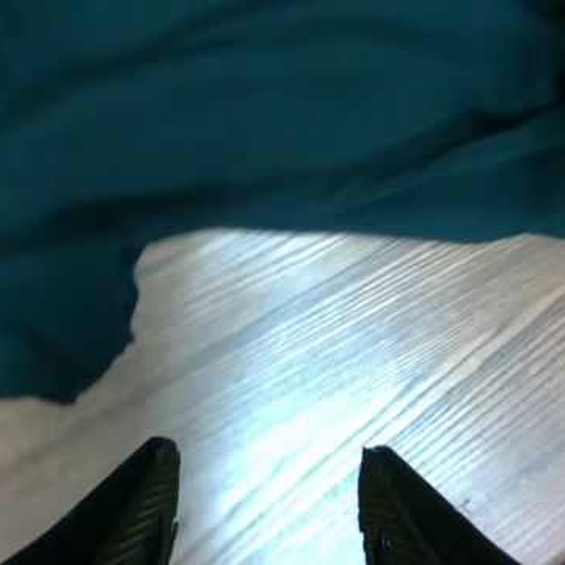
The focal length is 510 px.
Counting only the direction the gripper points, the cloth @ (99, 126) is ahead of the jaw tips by 21.4 centimetres.
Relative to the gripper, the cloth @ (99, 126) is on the left.
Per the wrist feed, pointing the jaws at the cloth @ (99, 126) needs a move up.
